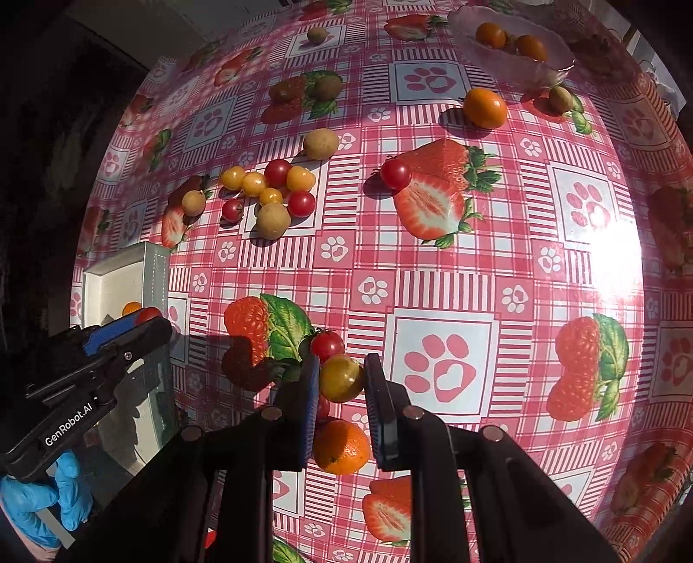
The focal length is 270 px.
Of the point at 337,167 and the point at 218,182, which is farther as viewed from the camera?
the point at 218,182

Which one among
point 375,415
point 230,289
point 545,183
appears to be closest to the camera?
point 375,415

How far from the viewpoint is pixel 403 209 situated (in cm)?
17.6

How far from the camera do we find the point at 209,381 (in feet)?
0.70

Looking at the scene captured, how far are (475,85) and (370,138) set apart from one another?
4.86 inches

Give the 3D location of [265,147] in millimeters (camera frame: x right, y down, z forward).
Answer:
(-70, -139, 218)

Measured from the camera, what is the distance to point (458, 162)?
16.6 centimetres

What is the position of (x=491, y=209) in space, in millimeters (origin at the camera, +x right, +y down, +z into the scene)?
(106, -60, 158)

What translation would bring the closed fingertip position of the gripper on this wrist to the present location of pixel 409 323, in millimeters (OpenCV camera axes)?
(44, -18, 39)

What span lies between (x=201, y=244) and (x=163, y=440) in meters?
0.20

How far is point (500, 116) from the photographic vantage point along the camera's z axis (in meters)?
0.14

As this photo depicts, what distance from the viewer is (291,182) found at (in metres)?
0.18

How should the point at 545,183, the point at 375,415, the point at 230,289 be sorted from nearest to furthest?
the point at 375,415
the point at 545,183
the point at 230,289

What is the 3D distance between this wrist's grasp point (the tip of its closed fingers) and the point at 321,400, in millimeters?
66

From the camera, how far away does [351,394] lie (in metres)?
0.11

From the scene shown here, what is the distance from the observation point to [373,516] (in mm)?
159

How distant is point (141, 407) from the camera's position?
24.1cm

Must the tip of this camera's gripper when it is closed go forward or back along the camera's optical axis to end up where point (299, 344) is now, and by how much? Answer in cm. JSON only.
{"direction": "forward", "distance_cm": 6.0}

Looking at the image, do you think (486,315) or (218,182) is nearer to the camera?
(486,315)

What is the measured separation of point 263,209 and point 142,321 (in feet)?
0.39

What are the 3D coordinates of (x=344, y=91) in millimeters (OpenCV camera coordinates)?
(4, -194, 200)

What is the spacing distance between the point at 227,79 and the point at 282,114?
6.51 inches

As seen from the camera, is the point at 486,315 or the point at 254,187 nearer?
the point at 486,315

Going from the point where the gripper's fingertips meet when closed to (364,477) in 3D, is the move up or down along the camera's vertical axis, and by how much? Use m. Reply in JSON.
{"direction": "down", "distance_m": 0.101}

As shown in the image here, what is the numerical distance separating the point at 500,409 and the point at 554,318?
72mm

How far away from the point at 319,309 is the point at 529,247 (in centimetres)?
15.6

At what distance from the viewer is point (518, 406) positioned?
5.53 inches
